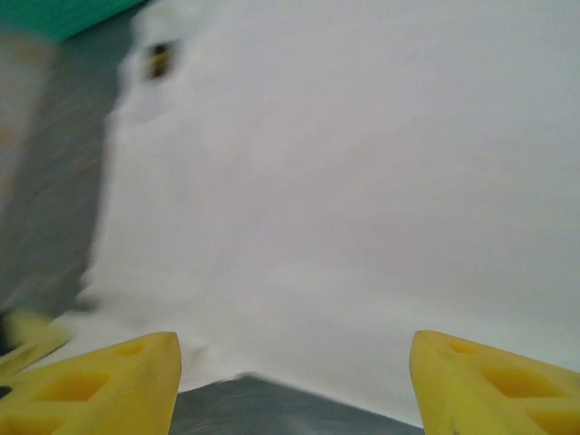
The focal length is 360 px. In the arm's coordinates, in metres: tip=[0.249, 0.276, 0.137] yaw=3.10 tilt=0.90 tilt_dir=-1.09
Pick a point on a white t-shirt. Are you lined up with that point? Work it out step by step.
White t-shirt: at (344, 181)
Going straight down, the gripper lands at: (414, 333)
Error right in the picture: about -0.036 m
Error up in the picture: about 0.097 m
Picture right, in the arm's axes = (cos(yaw), sin(yaw)) = (cos(3.10), sin(3.10)) = (-0.999, 0.042)
Picture up, in the arm's axes = (-sin(yaw), cos(yaw)) = (-0.042, -0.999)
Move = error right * picture right + error up * picture up = -0.036 * (-0.999, 0.042) + 0.097 * (-0.042, -0.999) = (0.032, -0.098) m
Target = tip + move = (0.249, 0.276) + (0.032, -0.098) = (0.281, 0.178) m
Distance to move = sqrt(0.032^2 + (-0.098)^2) = 0.103 m
Lined up (within 0.02 m)? 0.103 >= 0.02, so no
